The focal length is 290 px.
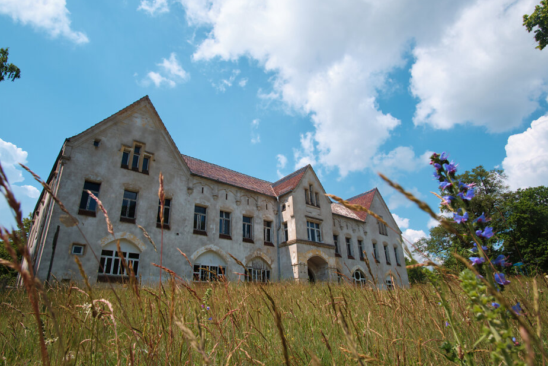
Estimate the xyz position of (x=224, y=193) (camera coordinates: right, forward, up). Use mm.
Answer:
(-3562, 20849, -763)

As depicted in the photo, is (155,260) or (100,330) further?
(155,260)

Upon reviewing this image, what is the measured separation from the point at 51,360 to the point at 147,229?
14.6 metres

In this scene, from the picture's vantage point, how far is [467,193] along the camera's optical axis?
61.0 inches

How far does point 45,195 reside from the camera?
713 inches

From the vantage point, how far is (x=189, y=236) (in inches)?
705

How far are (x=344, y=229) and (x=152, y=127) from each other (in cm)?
1867

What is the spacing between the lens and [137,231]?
15.9 meters

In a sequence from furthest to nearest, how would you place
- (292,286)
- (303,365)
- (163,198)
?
(292,286) → (303,365) → (163,198)

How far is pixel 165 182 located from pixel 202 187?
103 inches

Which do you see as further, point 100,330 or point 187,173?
point 187,173

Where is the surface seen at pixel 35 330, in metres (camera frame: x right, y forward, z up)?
(-3.15, 3.82, -1.94)

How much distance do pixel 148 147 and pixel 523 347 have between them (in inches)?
772

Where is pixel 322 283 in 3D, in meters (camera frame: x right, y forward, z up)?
(1.97, 11.89, -4.10)

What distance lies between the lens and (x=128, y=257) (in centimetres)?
1452

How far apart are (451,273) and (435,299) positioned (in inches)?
60.6

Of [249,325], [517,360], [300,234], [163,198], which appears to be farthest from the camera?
[300,234]

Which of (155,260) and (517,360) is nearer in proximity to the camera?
(517,360)

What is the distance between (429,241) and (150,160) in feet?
118

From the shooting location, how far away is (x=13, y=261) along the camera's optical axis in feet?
3.39

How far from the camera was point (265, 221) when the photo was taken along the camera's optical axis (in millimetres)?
23006

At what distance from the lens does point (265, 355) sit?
2.43 m

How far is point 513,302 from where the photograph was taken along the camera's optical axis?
315 centimetres
